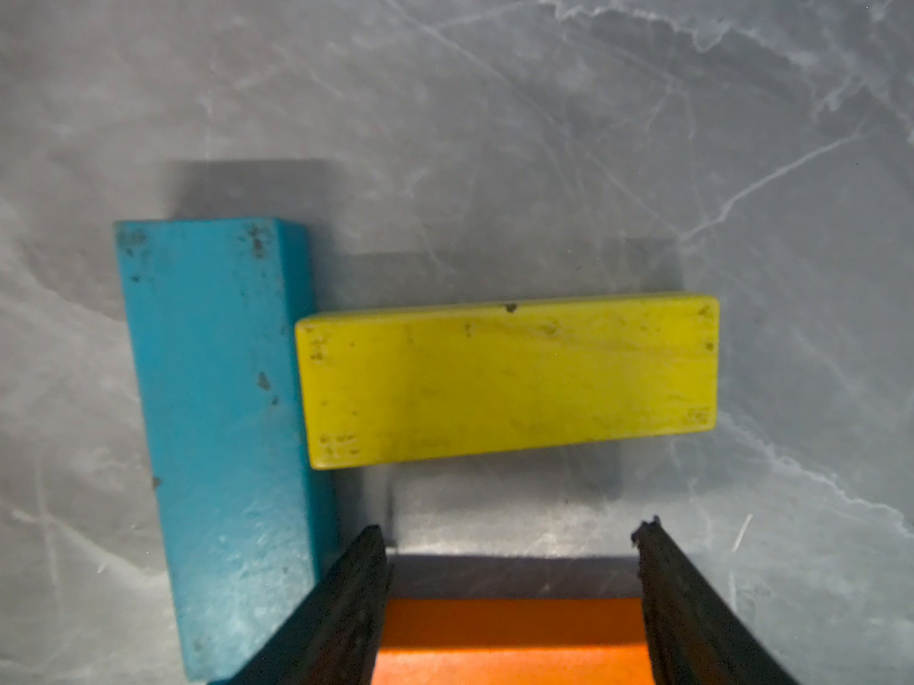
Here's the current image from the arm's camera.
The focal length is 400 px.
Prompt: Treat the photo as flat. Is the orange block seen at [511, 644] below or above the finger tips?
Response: Below

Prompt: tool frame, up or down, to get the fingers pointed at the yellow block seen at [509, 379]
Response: Up

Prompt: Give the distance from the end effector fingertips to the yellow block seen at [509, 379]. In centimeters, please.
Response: 4.0 cm

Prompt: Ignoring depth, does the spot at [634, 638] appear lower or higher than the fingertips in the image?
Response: Lower

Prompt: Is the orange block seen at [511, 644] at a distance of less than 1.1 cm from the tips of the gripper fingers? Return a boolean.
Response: False

